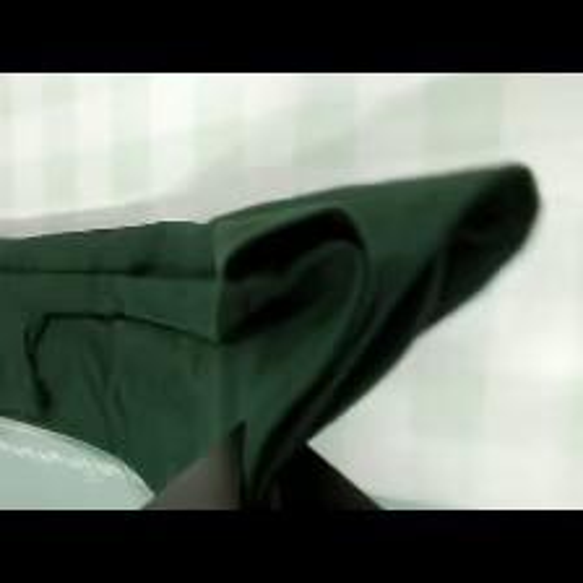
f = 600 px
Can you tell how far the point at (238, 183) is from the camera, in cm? about 38.2 centimeters
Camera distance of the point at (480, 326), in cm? about 31.8 centimeters
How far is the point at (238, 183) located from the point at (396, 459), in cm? about 19.7 centimeters
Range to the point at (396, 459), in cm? about 35.2 centimeters
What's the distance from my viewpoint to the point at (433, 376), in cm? about 33.5 centimeters
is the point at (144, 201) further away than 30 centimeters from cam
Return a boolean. true
